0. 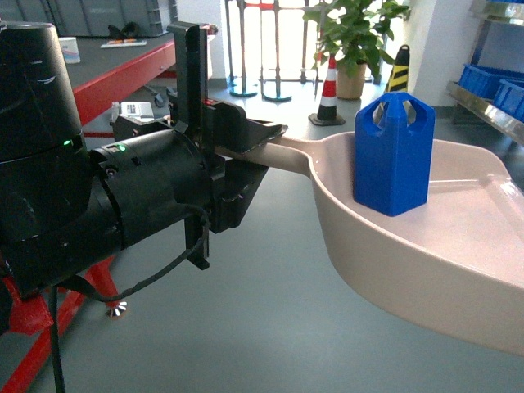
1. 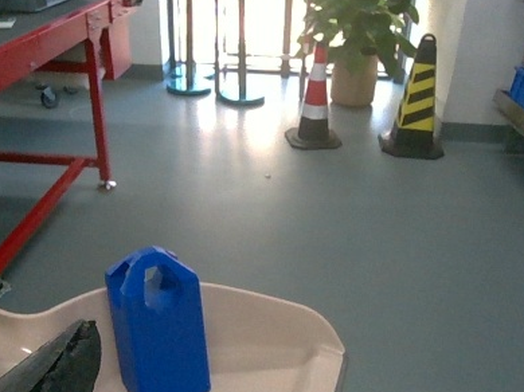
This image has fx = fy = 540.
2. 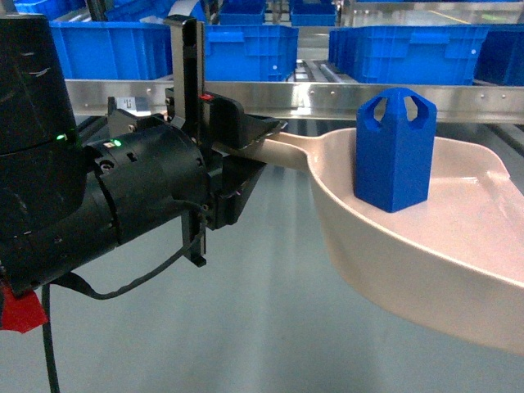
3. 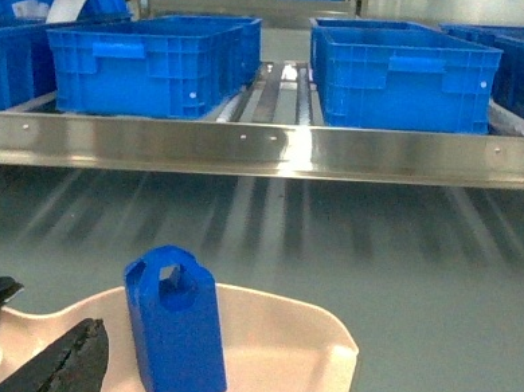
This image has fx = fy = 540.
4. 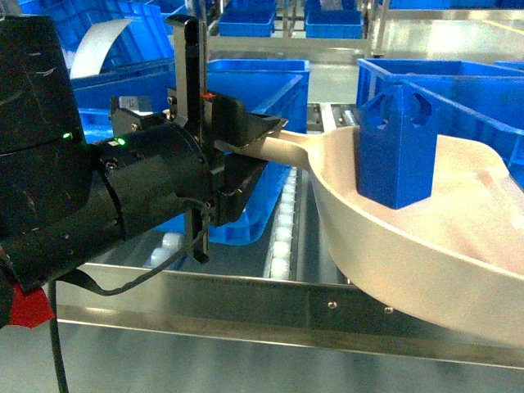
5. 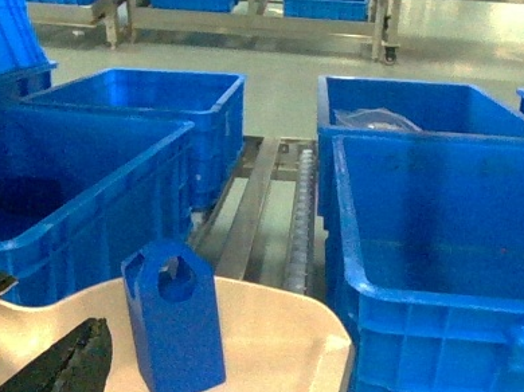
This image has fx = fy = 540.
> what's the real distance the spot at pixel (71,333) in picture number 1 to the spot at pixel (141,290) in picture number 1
distance from the spot at pixel (71,333) in picture number 1 to the spot at pixel (141,290) in picture number 1 is roughly 0.21 meters
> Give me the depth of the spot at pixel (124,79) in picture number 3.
The spot at pixel (124,79) in picture number 3 is at a depth of 1.06 meters.
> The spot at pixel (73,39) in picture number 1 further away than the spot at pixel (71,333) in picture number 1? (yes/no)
Yes
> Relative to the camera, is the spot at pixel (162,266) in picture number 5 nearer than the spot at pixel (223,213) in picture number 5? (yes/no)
Yes
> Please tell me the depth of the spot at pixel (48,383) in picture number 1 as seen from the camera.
The spot at pixel (48,383) in picture number 1 sits 0.08 meters from the camera.
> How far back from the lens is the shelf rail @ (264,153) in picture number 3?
The camera's distance to the shelf rail @ (264,153) in picture number 3 comes out to 0.99 meters.
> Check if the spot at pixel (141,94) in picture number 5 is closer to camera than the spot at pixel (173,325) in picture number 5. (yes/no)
No
